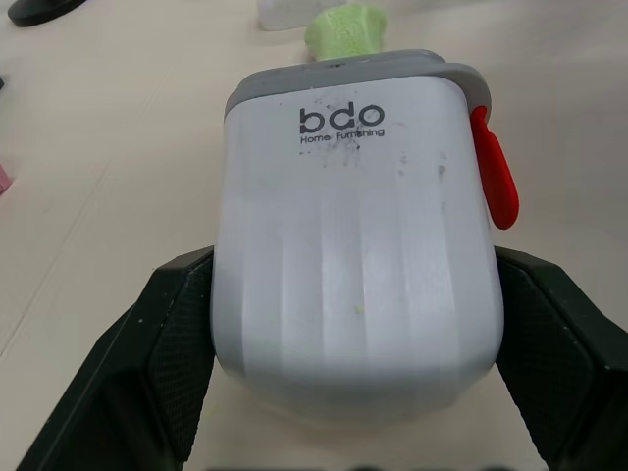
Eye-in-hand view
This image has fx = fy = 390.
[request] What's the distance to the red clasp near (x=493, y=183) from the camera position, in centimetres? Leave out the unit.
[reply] 9.2
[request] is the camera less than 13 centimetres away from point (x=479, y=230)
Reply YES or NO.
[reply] YES
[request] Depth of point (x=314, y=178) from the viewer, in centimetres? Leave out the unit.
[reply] 8.2
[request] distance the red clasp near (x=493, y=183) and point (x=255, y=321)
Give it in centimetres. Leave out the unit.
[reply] 6.4
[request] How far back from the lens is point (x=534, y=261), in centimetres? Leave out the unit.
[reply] 7.9
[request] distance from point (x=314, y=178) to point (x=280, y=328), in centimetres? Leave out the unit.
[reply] 3.2
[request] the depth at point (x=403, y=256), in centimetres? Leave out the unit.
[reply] 7.3
